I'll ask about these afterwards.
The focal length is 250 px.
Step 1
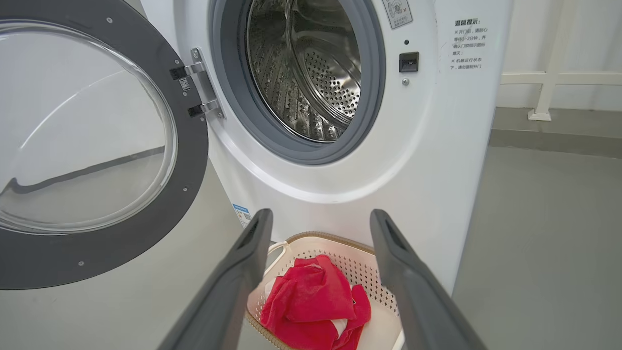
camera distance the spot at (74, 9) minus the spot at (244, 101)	-174 millimetres
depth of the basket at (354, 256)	518 millimetres
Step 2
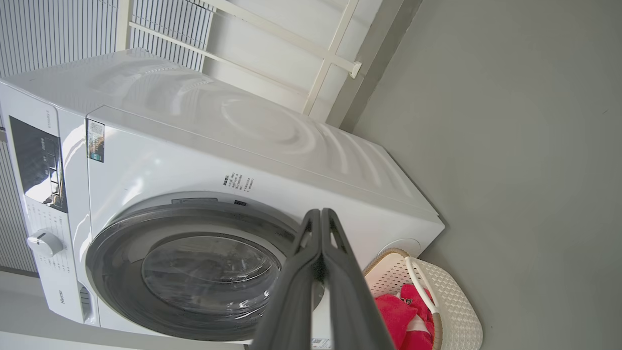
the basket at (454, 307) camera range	393 millimetres
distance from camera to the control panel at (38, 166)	384 millimetres
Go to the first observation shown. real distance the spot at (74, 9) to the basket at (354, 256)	632 millimetres
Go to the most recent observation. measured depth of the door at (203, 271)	581 millimetres
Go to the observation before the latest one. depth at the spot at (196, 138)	542 millimetres
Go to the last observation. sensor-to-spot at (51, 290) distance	500 millimetres
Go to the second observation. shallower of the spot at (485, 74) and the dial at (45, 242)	The dial at (45, 242)
